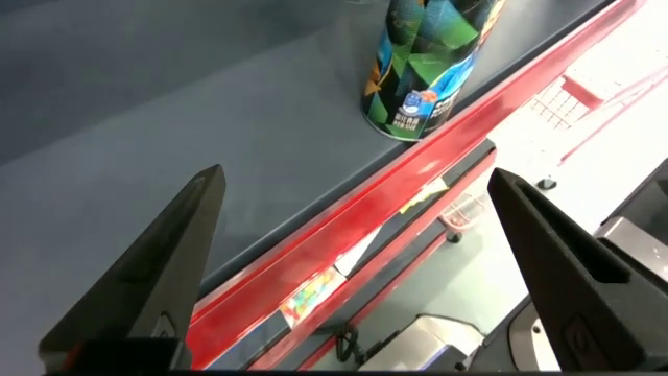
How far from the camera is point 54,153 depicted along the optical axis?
214 millimetres

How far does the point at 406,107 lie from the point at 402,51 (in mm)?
38

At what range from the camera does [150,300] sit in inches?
2.97

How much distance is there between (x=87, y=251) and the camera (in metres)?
0.185

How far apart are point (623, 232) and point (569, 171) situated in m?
1.428

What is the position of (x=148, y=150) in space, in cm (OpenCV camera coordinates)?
(-11.9, -2.9, 22.2)

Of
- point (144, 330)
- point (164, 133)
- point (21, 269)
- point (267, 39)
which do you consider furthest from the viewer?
point (267, 39)

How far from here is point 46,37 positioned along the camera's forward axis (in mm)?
263

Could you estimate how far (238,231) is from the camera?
20.0 cm

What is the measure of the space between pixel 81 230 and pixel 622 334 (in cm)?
23.3

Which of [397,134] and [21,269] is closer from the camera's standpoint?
[21,269]

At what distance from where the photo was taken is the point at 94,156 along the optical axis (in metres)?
0.216

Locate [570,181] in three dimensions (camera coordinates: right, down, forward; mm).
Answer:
(1120, -72, 1597)

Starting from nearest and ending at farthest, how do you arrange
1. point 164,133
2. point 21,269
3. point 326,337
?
point 21,269 → point 164,133 → point 326,337

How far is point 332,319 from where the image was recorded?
975mm

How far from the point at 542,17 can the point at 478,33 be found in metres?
0.244

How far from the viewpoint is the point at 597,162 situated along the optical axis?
1.693m

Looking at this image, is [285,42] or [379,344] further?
[379,344]

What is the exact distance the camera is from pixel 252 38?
0.291m

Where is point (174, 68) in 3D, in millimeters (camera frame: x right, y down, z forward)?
(-121, -99, 263)

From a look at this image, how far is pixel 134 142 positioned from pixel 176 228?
0.162m

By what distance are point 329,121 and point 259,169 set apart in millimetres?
65

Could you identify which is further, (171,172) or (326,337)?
(326,337)
